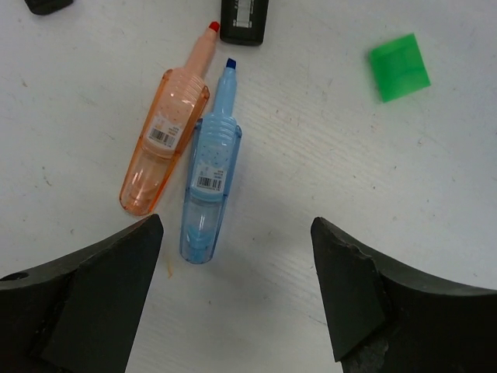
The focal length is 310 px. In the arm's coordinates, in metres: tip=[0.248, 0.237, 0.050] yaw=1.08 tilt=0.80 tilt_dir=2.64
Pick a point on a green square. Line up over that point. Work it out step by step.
Green square: pixel (397, 65)
Going straight down, the gripper lands at: (238, 213)
Gap right in the image ~ 0.088 m
Gap up in the image ~ 0.084 m
Image right, in the arm's axes = (cos(yaw), sin(yaw)) = (cos(1.08), sin(1.08)) = (0.471, 0.882)
Image up, in the arm's axes = (-sin(yaw), cos(yaw)) = (-0.882, 0.471)
Move = gap right * image right + gap up * image up = 0.088 * (0.471, 0.882) + 0.084 * (-0.882, 0.471) = (-0.033, 0.117) m
Goal = tip + move = (0.248, 0.237) + (-0.033, 0.117) = (0.215, 0.354) m
Length of the move = sqrt((-0.033)**2 + 0.117**2) = 0.122 m
Lined up already (within 0.02 m)? 0.122 >= 0.02, so no
